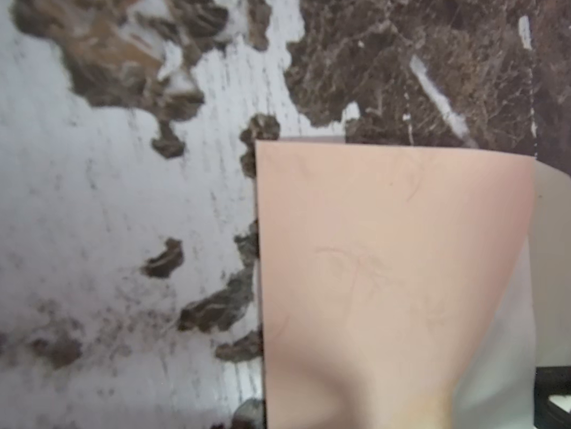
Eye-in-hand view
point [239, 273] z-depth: 8.9 centimetres
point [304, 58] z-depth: 9.4 centimetres
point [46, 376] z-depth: 7.4 centimetres
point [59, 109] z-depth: 7.5 centimetres
